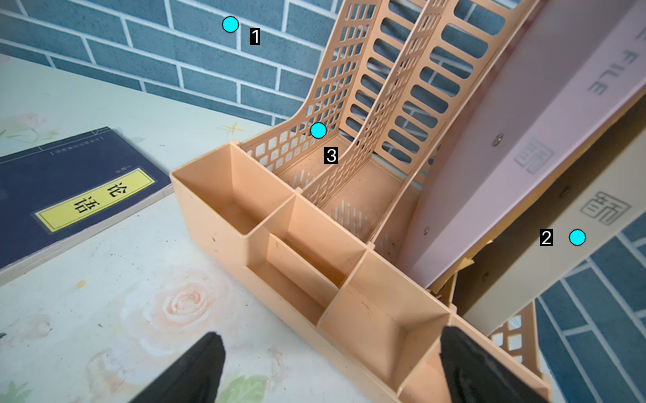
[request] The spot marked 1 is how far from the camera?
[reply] 13.0 inches
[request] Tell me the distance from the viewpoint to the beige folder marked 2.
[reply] 4.9 inches
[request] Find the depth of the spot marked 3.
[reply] 15.1 inches
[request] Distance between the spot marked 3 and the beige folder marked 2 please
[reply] 12.9 inches
